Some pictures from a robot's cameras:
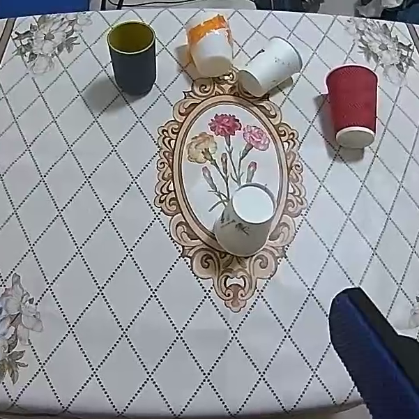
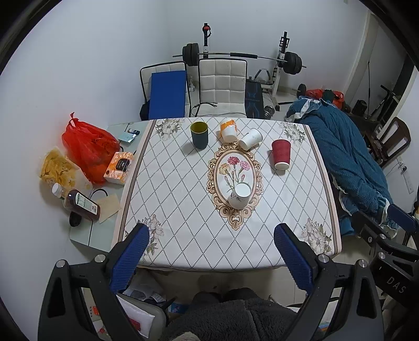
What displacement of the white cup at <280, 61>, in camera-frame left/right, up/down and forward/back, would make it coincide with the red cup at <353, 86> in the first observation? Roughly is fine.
10 cm to the right, 4 cm down, 4 cm back
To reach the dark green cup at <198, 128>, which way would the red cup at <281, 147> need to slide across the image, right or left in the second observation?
left
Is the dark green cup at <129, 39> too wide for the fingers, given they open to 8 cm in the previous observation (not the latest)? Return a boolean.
false
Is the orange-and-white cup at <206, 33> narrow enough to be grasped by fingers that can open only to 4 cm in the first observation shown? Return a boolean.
false
